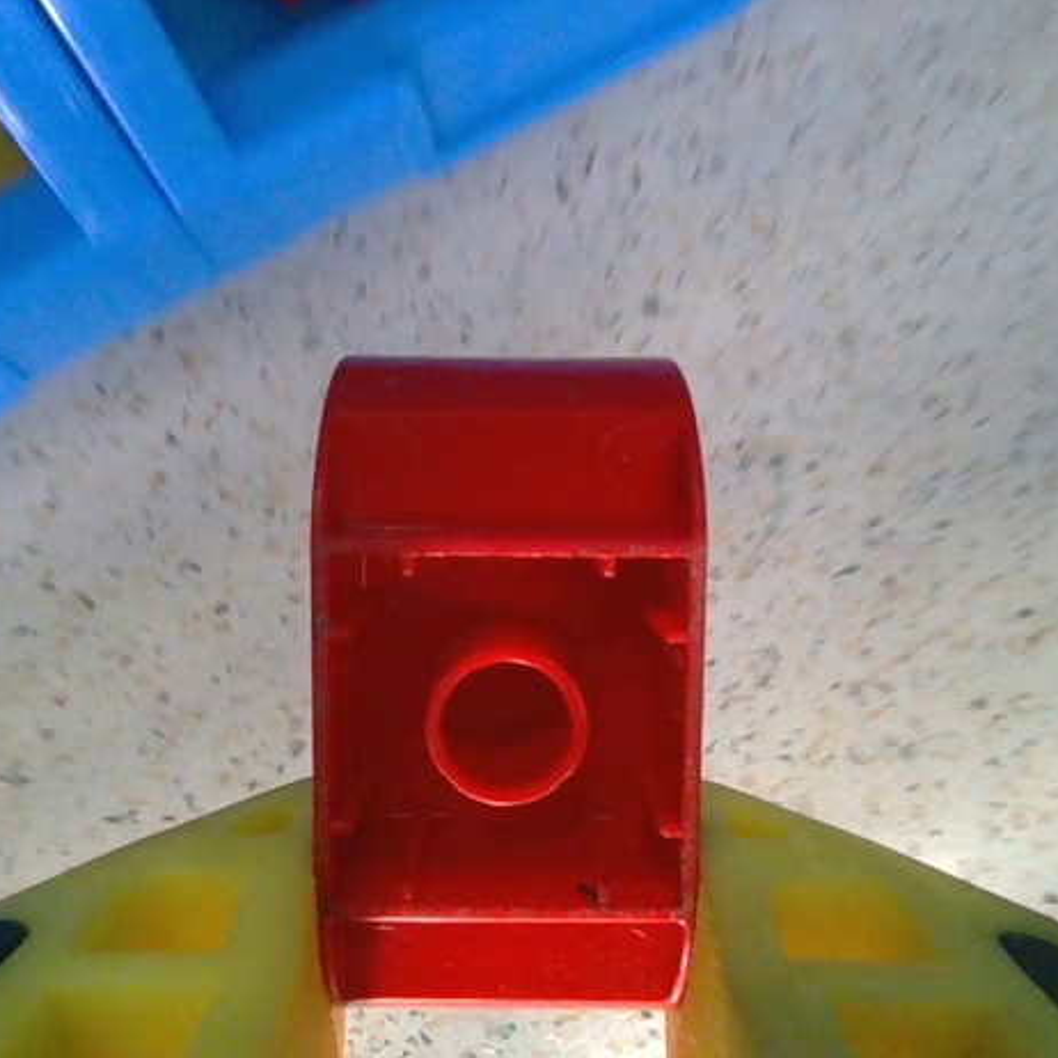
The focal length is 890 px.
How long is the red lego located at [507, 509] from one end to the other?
5.6 cm.

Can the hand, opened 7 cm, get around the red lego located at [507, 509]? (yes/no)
Yes.

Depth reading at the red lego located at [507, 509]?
7.5 cm.

